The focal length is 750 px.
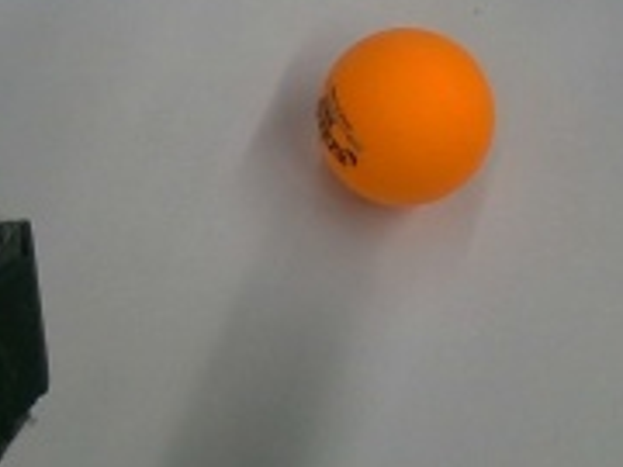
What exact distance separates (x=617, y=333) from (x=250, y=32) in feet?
0.40

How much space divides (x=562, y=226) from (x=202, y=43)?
106 millimetres

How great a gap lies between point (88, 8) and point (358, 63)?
8.1 centimetres

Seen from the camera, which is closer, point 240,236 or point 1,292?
point 1,292

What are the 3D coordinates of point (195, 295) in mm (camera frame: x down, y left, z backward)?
(14, 27, -177)

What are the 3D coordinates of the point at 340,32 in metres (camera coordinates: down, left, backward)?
(-0.055, -0.008, -0.204)

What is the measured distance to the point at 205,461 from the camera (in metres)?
0.17

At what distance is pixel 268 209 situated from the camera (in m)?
0.19

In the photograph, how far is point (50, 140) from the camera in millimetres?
184

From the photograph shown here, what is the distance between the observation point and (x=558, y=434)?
17.7 cm

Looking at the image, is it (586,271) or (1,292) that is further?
(586,271)

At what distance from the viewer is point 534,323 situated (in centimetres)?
18.5

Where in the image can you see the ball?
(406, 115)

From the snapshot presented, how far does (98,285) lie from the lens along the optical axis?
175 mm

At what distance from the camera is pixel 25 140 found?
0.601ft

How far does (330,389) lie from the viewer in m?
0.17

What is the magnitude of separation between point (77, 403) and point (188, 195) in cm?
5.3
